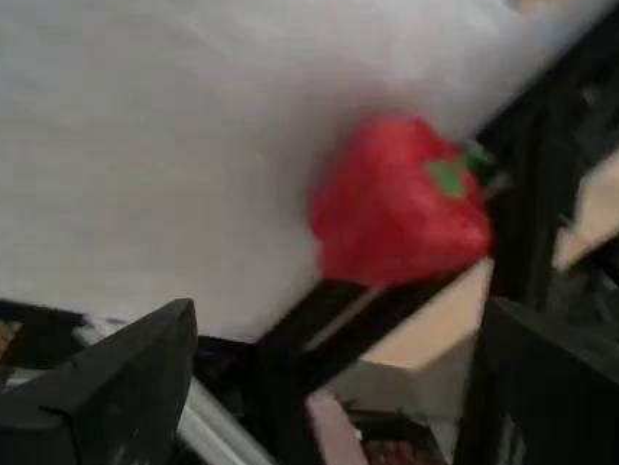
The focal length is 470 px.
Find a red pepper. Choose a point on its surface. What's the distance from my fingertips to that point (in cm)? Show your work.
Where the fingertips would meet: pixel (341, 317), depth: about 10.9 cm
Red pepper: pixel (398, 213), depth: about 18.6 cm
Ahead = object depth - fingertip depth = 18.6 - 10.9 = 7.7 cm
Right of the fingertips: about 3.0 cm
Down from the fingertips: about -2.8 cm
Total distance = sqrt(ahead^2 + right^2 + down^2) = sqrt(7.7^2 + 3.0^2 + (-2.8)^2) = 8.7 cm
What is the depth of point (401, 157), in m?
0.184
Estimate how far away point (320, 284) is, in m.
0.295
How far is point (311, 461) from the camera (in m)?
0.271
